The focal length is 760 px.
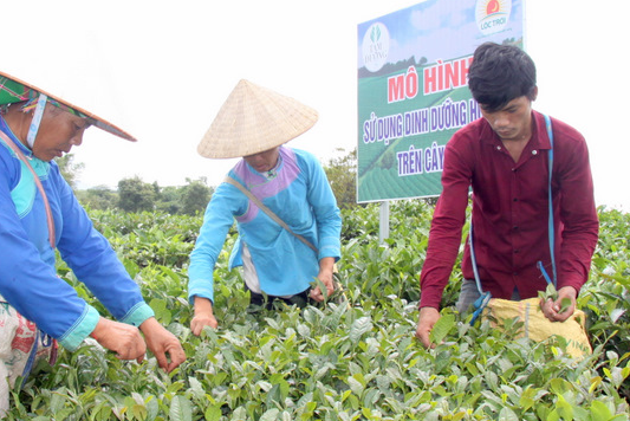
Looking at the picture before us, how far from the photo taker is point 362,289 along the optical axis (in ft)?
13.4

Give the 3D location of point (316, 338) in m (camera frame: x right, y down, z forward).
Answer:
(0.00, 0.49, 2.91)

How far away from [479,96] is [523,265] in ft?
2.72

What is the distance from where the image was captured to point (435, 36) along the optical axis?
20.9ft

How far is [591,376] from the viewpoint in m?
2.46

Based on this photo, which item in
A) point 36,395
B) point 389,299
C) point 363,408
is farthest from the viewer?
point 389,299

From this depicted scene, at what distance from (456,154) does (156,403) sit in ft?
5.77

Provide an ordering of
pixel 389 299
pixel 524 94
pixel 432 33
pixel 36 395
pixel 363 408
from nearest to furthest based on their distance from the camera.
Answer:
pixel 363 408
pixel 36 395
pixel 524 94
pixel 389 299
pixel 432 33

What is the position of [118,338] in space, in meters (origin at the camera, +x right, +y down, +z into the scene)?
(-0.63, 0.41, 2.40)

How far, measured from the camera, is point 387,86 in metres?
6.82

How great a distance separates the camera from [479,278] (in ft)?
11.5

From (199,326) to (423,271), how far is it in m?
0.98

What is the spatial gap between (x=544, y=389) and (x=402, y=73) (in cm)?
476

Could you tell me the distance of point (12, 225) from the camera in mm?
2253

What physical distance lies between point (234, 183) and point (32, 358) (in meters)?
1.51

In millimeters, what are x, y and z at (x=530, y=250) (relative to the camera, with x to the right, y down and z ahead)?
(925, 168, 3370)

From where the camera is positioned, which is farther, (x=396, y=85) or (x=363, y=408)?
(x=396, y=85)

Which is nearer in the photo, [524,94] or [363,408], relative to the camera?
[363,408]

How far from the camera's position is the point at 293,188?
3.87 meters

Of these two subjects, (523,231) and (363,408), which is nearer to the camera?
(363,408)

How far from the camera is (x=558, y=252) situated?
3.37m

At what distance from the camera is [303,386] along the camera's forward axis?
8.31 feet

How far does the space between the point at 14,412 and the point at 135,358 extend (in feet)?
1.34
